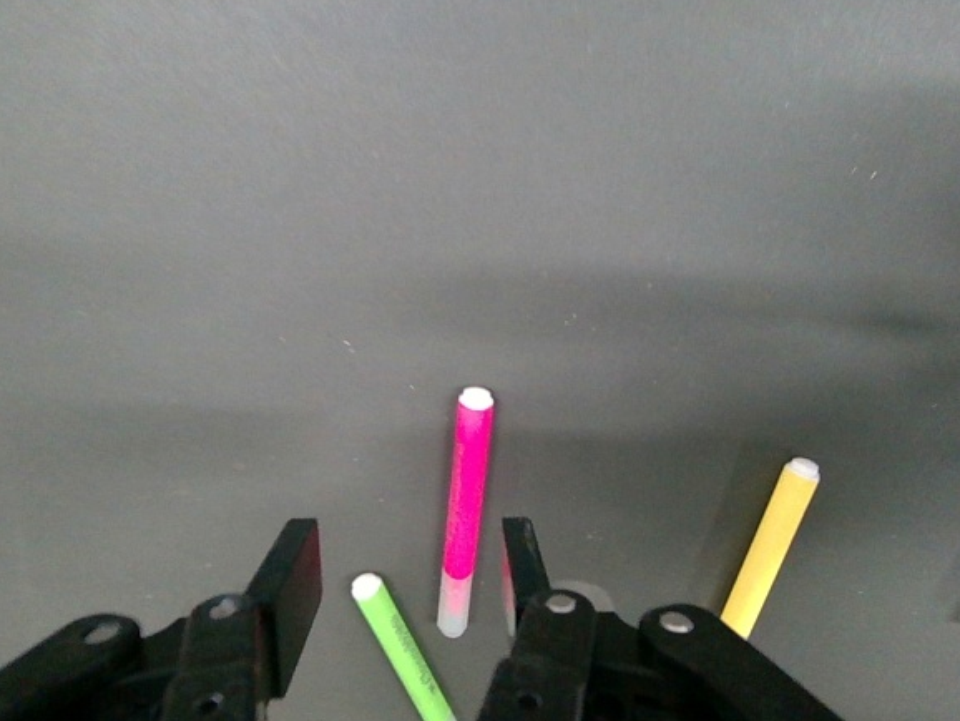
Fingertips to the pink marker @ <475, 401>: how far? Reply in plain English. The Euclidean distance from the gripper fingertips to the pink marker @ <475, 401> is 13.6cm.
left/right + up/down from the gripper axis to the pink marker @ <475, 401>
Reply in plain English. Aligning the claw with the pink marker @ <475, 401> in the end effector's frame takes 2.2cm to the right and 2.2cm up.
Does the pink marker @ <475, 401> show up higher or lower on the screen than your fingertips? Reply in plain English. The pink marker @ <475, 401> is higher in the photo.
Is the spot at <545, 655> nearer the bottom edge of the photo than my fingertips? Yes.
